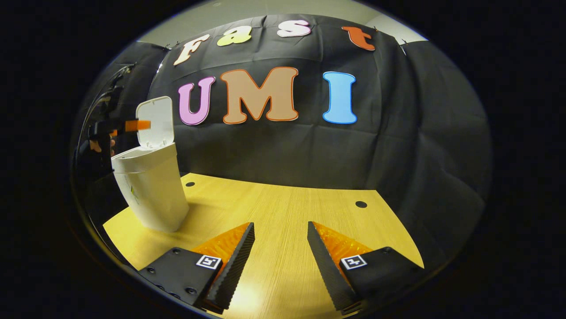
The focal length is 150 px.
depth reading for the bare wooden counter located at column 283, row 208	528mm
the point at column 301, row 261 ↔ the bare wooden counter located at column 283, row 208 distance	259mm
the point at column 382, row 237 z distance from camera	337mm
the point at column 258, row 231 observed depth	398mm
